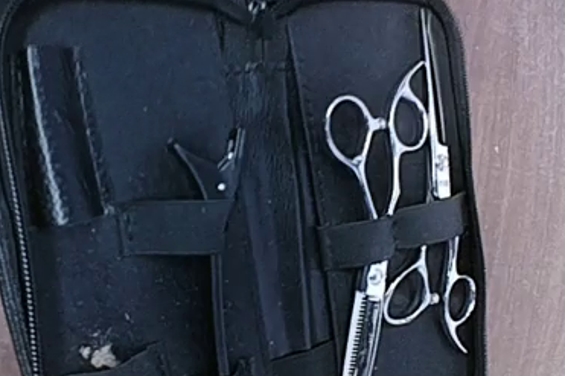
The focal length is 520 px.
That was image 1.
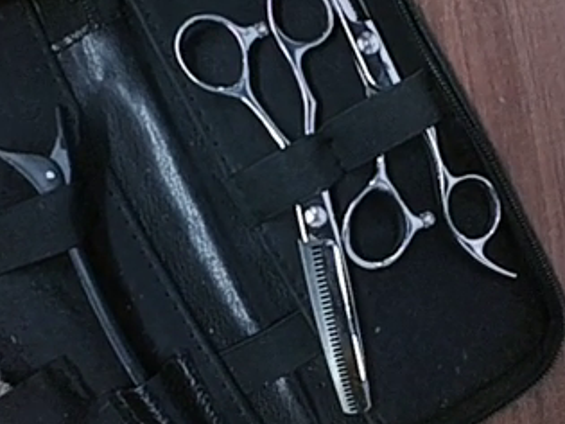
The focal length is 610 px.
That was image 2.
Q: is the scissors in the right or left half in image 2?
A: Right.
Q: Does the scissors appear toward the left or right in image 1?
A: Right.
